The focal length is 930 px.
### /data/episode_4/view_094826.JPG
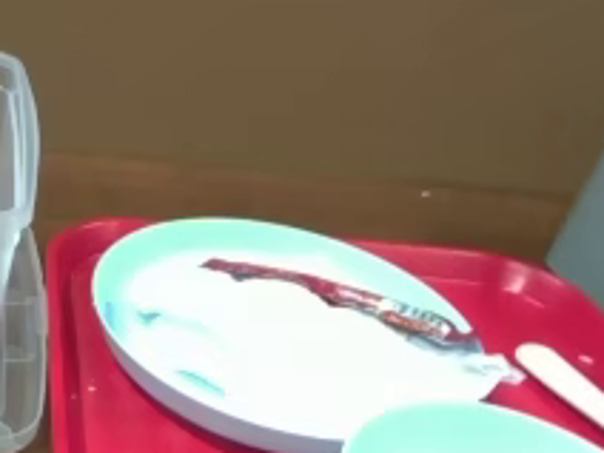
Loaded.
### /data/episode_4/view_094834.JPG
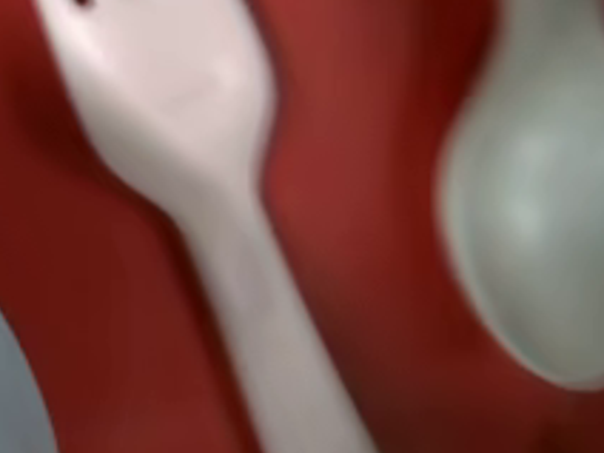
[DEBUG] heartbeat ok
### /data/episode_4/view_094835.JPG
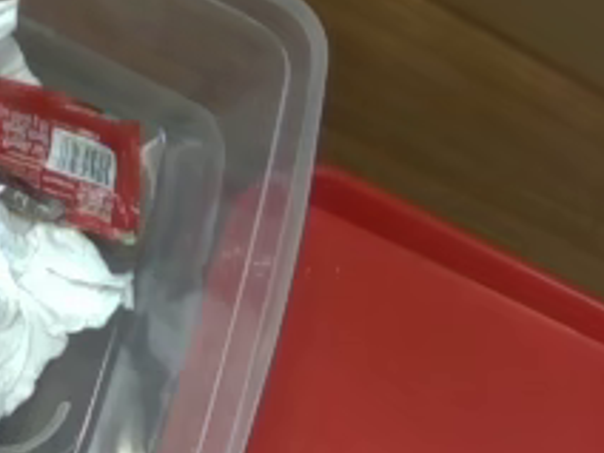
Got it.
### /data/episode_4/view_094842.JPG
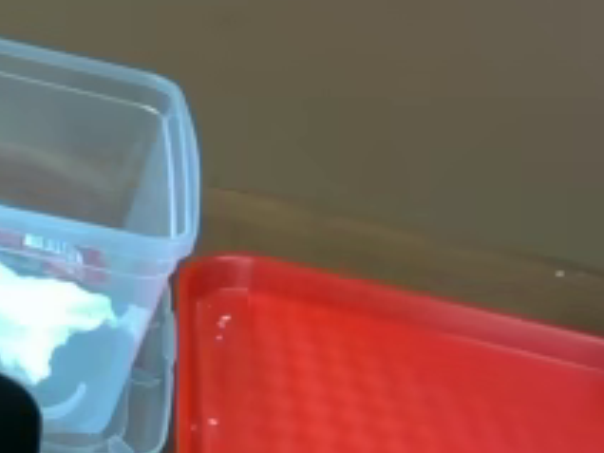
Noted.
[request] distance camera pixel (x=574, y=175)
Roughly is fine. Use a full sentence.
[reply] Relative to the camera, pixel (x=574, y=175) sits at a depth of 670 millimetres.
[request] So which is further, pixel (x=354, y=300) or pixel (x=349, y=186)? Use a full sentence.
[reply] In this photo, of pixel (x=354, y=300) and pixel (x=349, y=186), the more distant one is pixel (x=349, y=186).
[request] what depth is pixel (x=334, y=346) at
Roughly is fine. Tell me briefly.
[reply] Looking through the camera, pixel (x=334, y=346) is about 492 millimetres away.
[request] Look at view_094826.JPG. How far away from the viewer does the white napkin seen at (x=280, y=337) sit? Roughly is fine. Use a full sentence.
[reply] The camera depth at the white napkin seen at (x=280, y=337) is 460 millimetres.
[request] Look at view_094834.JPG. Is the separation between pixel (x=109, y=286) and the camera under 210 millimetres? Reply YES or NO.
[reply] YES.
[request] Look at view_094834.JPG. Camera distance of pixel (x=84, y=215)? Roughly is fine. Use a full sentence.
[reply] Relative to the camera, pixel (x=84, y=215) sits at a depth of 127 millimetres.
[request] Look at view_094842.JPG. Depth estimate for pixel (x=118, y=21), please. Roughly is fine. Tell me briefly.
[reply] Pixel (x=118, y=21) is at a depth of 573 millimetres.
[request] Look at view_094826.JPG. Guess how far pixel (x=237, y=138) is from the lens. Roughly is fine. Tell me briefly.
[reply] The camera is separated from pixel (x=237, y=138) by 641 millimetres.
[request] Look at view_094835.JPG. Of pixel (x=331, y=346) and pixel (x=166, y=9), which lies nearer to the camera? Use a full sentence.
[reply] Of pixel (x=331, y=346) and pixel (x=166, y=9), nearest the camera position is pixel (x=166, y=9).
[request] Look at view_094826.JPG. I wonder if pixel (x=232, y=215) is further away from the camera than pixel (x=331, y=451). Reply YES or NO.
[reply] YES.
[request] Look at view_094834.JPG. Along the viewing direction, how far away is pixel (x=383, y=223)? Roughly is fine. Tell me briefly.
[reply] Pixel (x=383, y=223) has a depth from the camera of 143 millimetres.
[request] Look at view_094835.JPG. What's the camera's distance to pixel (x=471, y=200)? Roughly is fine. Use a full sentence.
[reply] The estimated depth of pixel (x=471, y=200) from the camera is 484 millimetres.
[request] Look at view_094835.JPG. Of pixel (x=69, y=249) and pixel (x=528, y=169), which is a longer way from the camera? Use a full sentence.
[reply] Between pixel (x=528, y=169) and pixel (x=69, y=249), the one that lies farther from the camera is pixel (x=528, y=169).
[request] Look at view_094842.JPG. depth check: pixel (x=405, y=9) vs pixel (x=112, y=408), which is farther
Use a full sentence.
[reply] Between pixel (x=405, y=9) and pixel (x=112, y=408), the greater distance from the camera belongs to pixel (x=405, y=9).
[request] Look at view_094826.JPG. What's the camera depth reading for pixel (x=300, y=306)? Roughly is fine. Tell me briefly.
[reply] The depth of pixel (x=300, y=306) is 489 millimetres.
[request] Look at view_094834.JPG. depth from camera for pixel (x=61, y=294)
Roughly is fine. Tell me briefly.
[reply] The z-distance from the camera to pixel (x=61, y=294) is 130 millimetres.
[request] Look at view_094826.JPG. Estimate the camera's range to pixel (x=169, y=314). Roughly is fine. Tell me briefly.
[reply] The camera sees pixel (x=169, y=314) at a depth of 451 millimetres.
